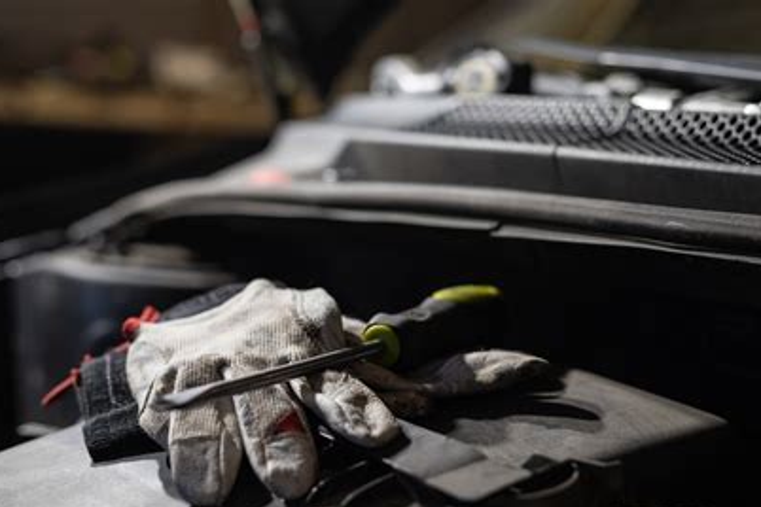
Question: Tell me the distance from the viewpoint to the screwdriver. Reply in plain English.
Answer: 91.8 cm or so.

Question: Tell me the distance from the viewpoint to the screwdriver shaft. Reply in plain English.
Answer: 84.8 cm or so.

Question: Tell me the distance from the viewpoint to the glove cuff at (110, 411). Reply in plain English.
Answer: 92.4 cm or so.

Question: Tell me the distance from the viewpoint to the work glove at (279, 405). Reply in plain English.
Answer: 85.8 cm or so.

Question: Tell me the distance from the viewpoint to pixel (371, 462). Reply in plain English.
Answer: 84.9 cm or so.

Question: Tell me the distance from the viewpoint to pixel (228, 352). Reply in plain English.
Answer: 89.5 cm or so.

Question: Find the depth of pixel (621, 316). Reply in plain English.
Answer: I'd say 103.0 cm.

